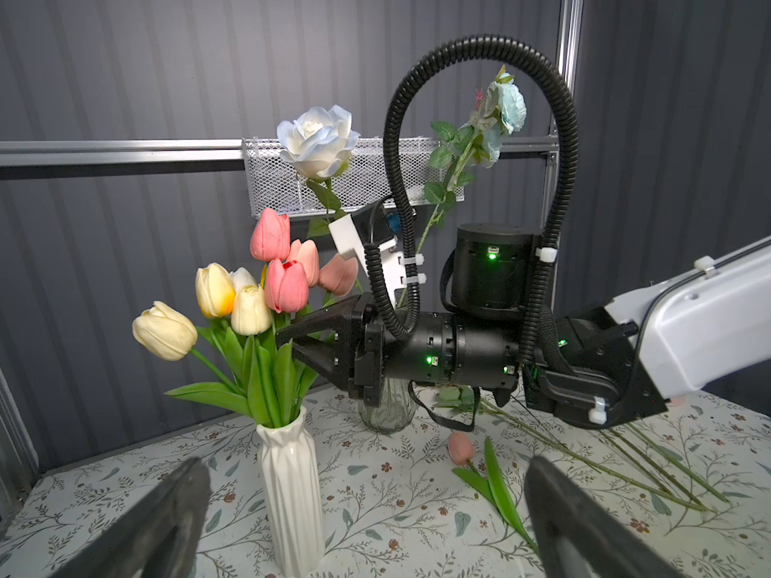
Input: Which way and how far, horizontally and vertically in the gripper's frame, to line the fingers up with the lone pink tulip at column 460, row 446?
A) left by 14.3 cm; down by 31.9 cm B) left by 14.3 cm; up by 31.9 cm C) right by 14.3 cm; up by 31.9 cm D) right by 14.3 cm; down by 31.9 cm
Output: D
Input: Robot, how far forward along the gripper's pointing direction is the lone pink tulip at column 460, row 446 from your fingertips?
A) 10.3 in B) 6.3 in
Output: A
